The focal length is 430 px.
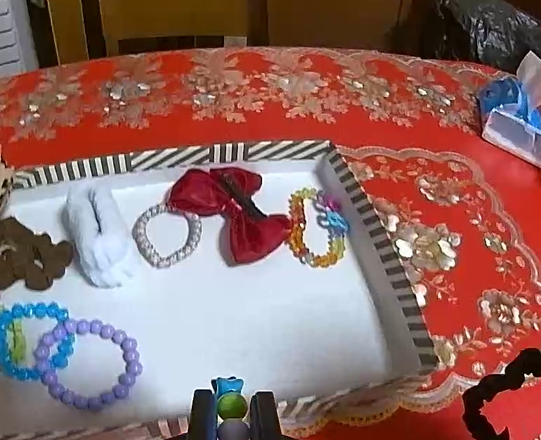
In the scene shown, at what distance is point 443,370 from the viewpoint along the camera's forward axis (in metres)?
0.289

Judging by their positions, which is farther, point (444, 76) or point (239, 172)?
point (444, 76)

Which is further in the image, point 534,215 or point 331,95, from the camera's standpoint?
point 331,95

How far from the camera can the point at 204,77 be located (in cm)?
52.9

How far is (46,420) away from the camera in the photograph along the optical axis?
222 mm

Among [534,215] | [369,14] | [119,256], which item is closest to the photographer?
[119,256]

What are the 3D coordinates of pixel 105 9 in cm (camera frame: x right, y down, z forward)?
(-35.6, -49.9, 85.9)

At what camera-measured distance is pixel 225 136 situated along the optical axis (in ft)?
1.453

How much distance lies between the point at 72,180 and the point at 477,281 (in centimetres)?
36.5

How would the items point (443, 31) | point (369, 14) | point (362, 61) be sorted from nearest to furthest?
1. point (362, 61)
2. point (443, 31)
3. point (369, 14)

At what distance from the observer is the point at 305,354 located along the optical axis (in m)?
0.282

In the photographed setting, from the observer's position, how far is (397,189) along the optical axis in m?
0.421

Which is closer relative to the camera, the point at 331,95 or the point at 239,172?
the point at 239,172

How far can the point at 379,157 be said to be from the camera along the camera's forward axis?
454 mm

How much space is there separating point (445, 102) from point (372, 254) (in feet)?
1.200

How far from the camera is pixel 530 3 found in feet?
3.138

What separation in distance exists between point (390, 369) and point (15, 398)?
0.257m

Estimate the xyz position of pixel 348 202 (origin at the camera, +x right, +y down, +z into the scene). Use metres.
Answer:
(0.066, -0.016, 0.366)

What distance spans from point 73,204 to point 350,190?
0.222 meters

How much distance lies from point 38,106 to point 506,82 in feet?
2.074

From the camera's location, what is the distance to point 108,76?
1.702ft

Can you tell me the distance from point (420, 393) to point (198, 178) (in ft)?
0.794

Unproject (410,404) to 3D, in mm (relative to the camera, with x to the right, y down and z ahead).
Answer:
(99, 122, 267)
